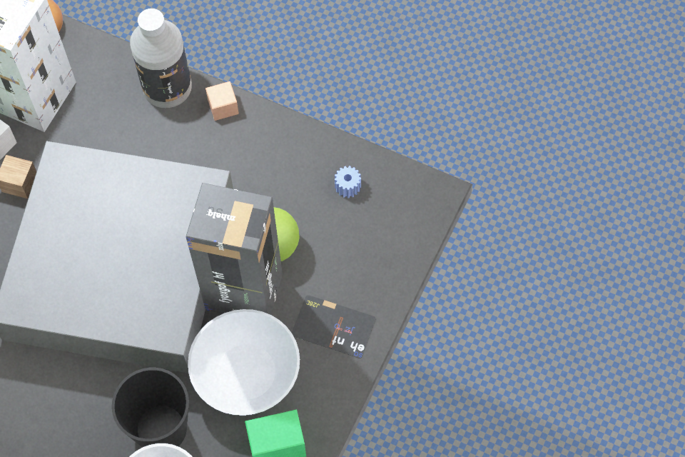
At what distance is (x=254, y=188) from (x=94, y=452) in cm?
36.8

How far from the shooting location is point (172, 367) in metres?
1.652

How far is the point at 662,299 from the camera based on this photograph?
8.276 feet

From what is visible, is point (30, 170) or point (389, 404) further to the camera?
point (389, 404)

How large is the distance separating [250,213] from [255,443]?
254mm

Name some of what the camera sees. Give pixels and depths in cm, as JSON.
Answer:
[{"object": "cup", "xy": [152, 407], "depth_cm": 163.9}, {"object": "cube", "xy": [222, 101], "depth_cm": 177.4}]

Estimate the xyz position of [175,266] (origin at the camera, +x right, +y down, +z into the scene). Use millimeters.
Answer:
(-189, 43, 1651)

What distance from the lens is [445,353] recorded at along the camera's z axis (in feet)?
8.158

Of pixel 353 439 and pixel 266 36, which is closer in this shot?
pixel 353 439

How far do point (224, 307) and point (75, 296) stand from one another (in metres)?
0.168

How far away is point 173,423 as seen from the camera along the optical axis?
5.352ft

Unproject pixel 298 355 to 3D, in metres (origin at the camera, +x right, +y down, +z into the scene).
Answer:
(-0.049, 0.142, 1.626)

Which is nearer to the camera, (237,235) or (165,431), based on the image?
(237,235)

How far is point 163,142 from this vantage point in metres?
1.787

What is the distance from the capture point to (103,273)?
1649 millimetres

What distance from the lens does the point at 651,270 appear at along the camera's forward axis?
254.5cm

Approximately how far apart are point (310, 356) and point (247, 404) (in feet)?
0.305

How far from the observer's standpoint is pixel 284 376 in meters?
1.642
